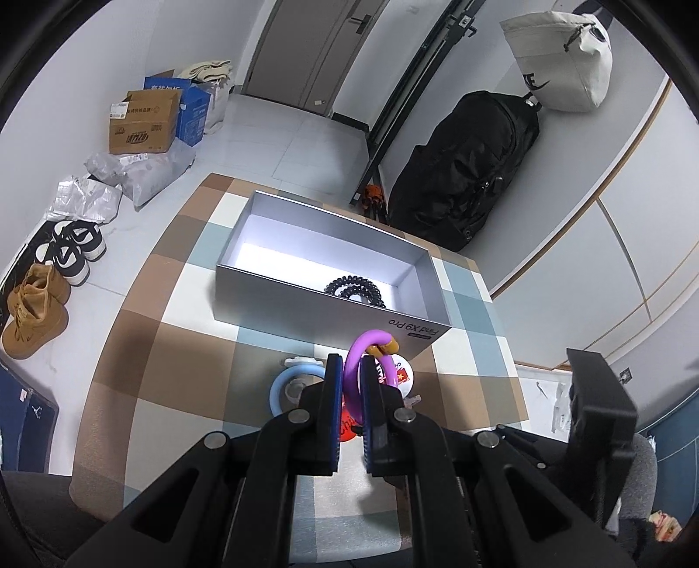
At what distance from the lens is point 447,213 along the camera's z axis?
0.526 metres

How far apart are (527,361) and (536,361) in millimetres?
68

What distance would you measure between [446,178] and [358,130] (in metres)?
2.037

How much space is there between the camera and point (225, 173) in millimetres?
981

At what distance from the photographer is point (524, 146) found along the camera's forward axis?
0.395 meters

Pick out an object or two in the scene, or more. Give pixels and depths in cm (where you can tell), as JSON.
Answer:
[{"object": "cardboard carton", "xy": [144, 122]}, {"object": "pale blue ring", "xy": [280, 384]}, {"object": "black coiled band", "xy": [355, 288]}, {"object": "checked worktop", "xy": [144, 306], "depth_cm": 16.8}, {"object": "purple ring", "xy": [352, 369]}, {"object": "silver box", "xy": [306, 302], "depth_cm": 17.6}]

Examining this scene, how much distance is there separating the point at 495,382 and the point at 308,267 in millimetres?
253

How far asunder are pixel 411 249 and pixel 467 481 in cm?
22.9

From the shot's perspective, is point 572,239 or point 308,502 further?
point 572,239

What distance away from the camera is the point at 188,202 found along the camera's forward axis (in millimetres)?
249

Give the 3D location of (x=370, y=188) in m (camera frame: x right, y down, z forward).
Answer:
(0.101, -0.517, 1.191)

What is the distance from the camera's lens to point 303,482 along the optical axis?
147 mm

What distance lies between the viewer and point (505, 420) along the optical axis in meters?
0.248

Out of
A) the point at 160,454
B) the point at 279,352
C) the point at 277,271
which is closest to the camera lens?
the point at 160,454

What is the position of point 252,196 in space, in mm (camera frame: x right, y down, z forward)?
(-80, -84, 203)

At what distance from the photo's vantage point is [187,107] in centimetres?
75.7

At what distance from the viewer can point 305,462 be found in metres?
0.064

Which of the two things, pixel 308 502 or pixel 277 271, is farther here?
pixel 277 271
